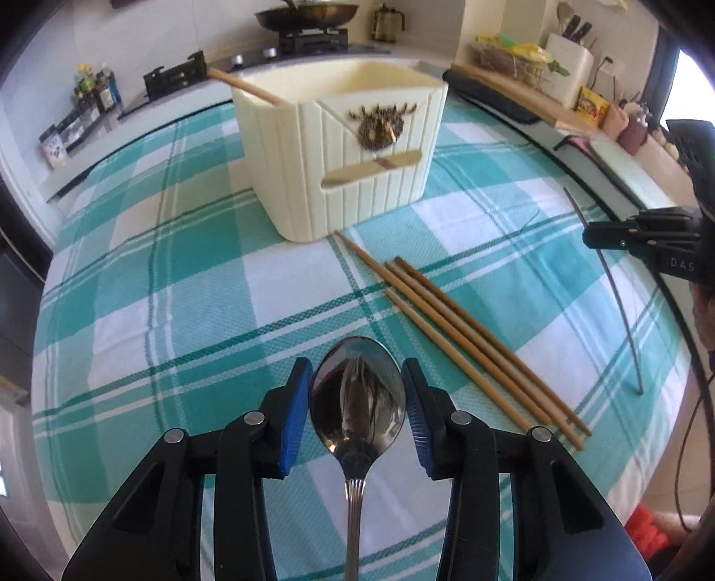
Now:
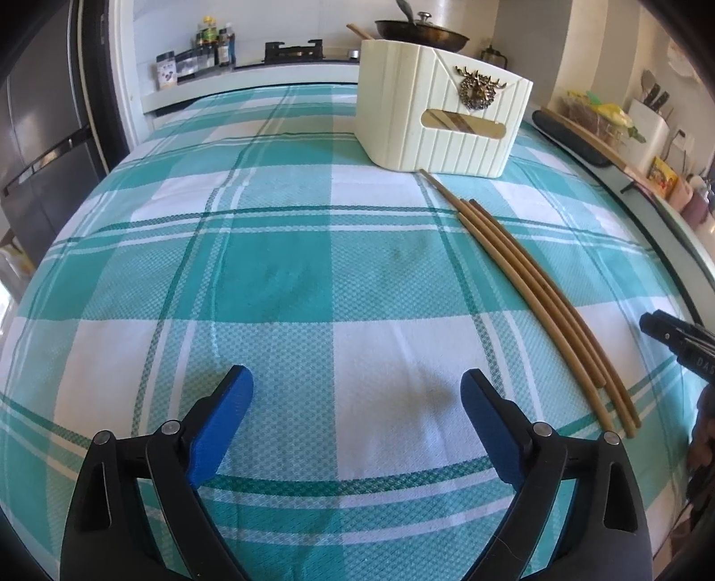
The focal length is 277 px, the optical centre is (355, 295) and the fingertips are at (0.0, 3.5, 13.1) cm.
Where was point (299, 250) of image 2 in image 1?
[250, 398]
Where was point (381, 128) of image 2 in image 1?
[279, 203]
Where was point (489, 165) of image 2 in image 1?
[409, 190]
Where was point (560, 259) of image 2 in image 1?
[499, 294]
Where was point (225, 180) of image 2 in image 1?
[149, 316]
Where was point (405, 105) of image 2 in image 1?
[297, 180]
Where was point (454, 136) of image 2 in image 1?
[363, 185]
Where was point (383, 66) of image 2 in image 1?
[260, 139]
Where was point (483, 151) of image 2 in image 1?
[399, 181]
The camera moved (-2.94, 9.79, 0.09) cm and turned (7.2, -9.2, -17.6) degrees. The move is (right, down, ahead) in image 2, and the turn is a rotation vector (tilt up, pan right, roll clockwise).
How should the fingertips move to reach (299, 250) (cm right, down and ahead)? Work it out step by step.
Match in image 1: (250, 398)
Lens distortion: large, but it mostly cancels out here
Corrected for the turn = (250, 398) rotated by (-7.2, 9.2, 17.6) degrees = (263, 402)
Disparity in y = 402 - 250 = 152 px
Pixels from centre = 402 - 295 = 107 px
Depth = (focal length × move down - pixels from centre × move ahead) / disparity = (277 × 9.79 - 107 × 0.09) / 152 = (2711.83 - 9.63) / 152 = 2702.2 / 152 = 17.8 cm
Right of the camera = (x - centre x) × depth / focal length = (299 - 355) × 17.8 / 277 = -3.6 cm
Down from the camera = (y - centre y) × depth / focal length = (250 - 295) × 17.8 / 277 = -2.9 cm
From the fingertips = (right, down, depth) - fingertips = (-3.6, -2.9, 17.8) - (0.0, 3.5, 13.1) = (-3.6, -6.4, 4.7) cm
If I closed now, would that point be between the fingertips? no
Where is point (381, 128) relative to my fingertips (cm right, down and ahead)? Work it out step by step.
Match in image 1: (279, 203)
Lens distortion: too large to triangulate
Depth ≈ 21.8 cm
Right of the camera ≈ 2.4 cm
Down from the camera ≈ -15.3 cm
From the fingertips = (right, down, depth) - fingertips = (2.4, -15.3, 21.8) - (0.0, 3.5, 13.1) = (2.4, -18.8, 8.7) cm
If I closed now, would that point be between the fingertips? no
